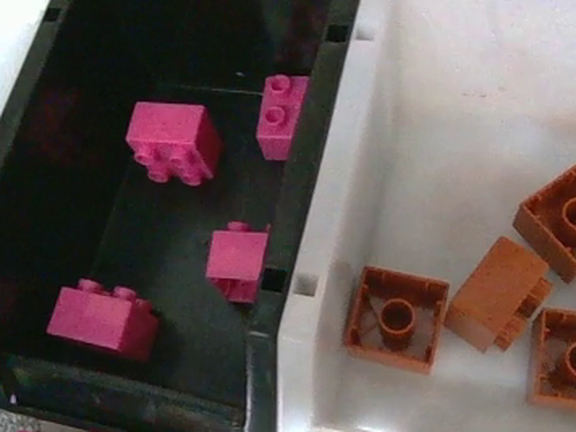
What's the z-distance of the black container at pixel [304, 207] from the camera?
a. 194 millimeters
b. 74 millimeters
c. 46 millimeters
d. 120 millimeters

a

What's the z-distance of the surface at [267, 139] from the camera?
a. 276 millimeters
b. 606 millimeters

a

What's the z-distance of the surface at [285, 319] from the camera?
a. 259 millimeters
b. 179 millimeters

b

What's the z-distance of the surface at [285, 10] from the camera?
a. 252 millimeters
b. 81 millimeters
c. 143 millimeters
d. 46 millimeters

a

What's the z-distance of the surface at [33, 351] from the camera?
a. 124 millimeters
b. 64 millimeters
c. 32 millimeters
d. 243 millimeters

d

What's the z-distance of the surface at [279, 62] from the camera?
a. 116 millimeters
b. 181 millimeters
c. 282 millimeters
d. 441 millimeters

c

